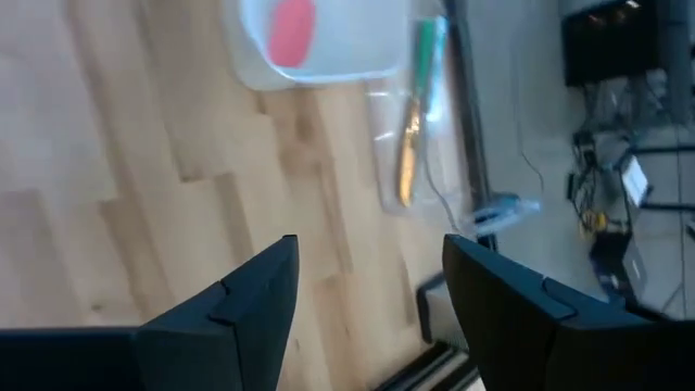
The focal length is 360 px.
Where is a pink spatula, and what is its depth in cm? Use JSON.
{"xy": [293, 41], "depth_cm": 32.3}
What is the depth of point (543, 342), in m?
0.06
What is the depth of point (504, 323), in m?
0.07
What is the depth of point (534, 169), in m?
2.19
